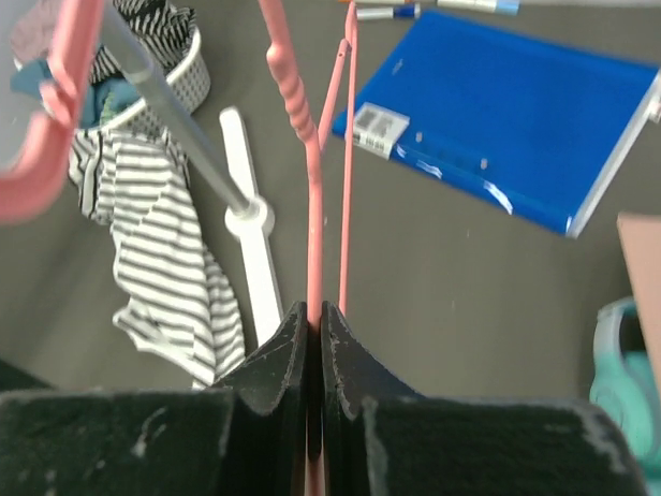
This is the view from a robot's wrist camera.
Prompt: Identify whichever of the point at column 495, row 96 and the point at column 267, row 92 lies farther from the camera.
Response: point at column 267, row 92

Prompt: Depth reading at the point at column 546, row 258 in millimetres? Number only.
Response: 441

Prompt: Estimate the camera's range to the point at column 175, row 152. (Unit: millimetres) Number only.
Response: 579

Prompt: Does the point at column 366, row 74 lie beyond 200 mm of the camera? Answer yes or no.
Response: Yes

